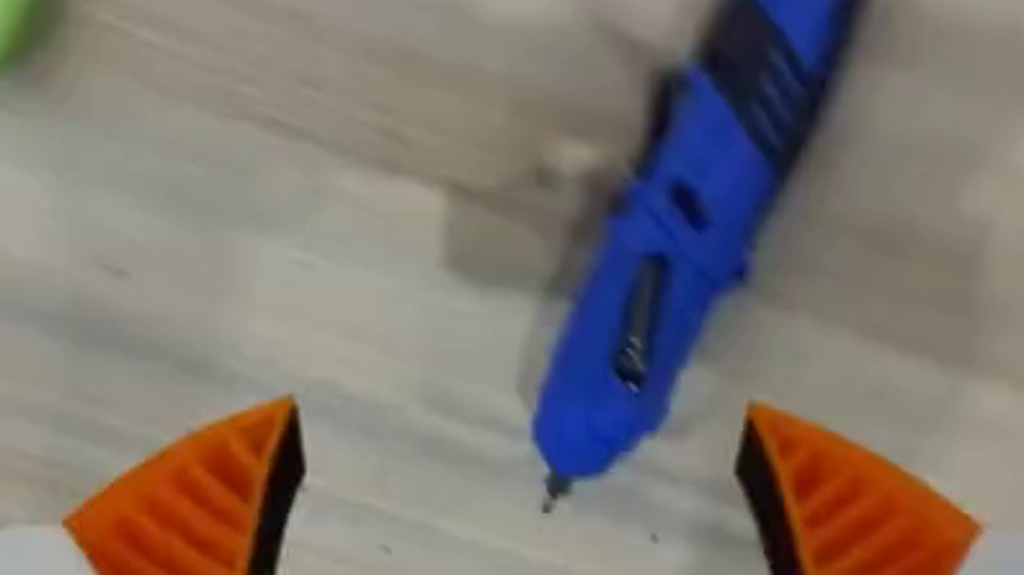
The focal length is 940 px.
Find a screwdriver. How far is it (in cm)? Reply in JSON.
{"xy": [687, 241], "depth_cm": 30.8}
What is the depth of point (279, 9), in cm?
33.0
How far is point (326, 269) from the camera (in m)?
0.370
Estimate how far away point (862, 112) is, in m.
0.325
